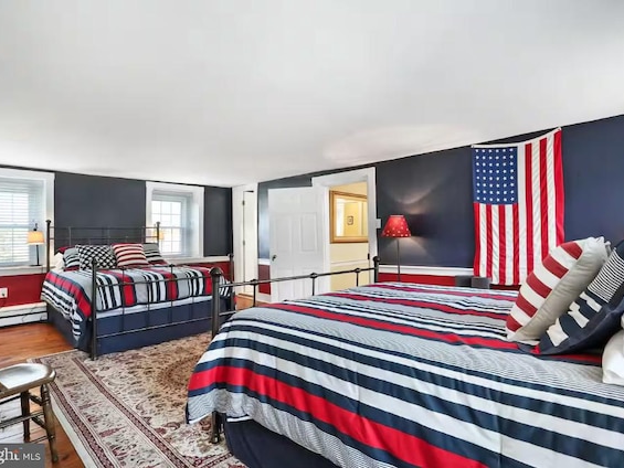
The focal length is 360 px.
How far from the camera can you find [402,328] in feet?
4.74

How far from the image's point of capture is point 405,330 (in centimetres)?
141

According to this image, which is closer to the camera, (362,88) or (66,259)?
(362,88)

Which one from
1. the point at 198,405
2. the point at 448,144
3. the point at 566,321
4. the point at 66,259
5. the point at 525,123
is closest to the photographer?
the point at 566,321

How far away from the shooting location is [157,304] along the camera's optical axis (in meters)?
3.84

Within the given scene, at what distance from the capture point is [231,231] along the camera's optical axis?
685cm

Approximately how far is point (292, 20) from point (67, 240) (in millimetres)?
4909

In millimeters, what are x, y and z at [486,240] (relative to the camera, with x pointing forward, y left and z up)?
(3639, -1793, -63)

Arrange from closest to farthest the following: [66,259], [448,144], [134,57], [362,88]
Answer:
[134,57], [362,88], [448,144], [66,259]

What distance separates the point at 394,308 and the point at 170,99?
2073 mm

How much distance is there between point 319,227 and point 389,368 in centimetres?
371

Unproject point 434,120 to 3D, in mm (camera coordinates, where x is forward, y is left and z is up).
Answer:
(3011, -1039, 956)

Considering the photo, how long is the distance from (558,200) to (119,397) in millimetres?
3928

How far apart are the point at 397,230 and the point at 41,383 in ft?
10.5

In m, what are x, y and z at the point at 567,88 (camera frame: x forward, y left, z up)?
(2.37, -1.72, 0.98)

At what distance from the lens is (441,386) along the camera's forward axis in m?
1.06

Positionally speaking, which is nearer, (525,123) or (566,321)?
(566,321)

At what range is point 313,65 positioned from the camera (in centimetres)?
206

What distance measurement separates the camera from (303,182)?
5.47 meters

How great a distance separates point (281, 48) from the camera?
1869 mm

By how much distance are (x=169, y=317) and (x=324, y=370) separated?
3.07m

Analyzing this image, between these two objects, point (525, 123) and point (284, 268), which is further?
point (284, 268)

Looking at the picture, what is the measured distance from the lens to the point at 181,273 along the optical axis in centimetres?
406
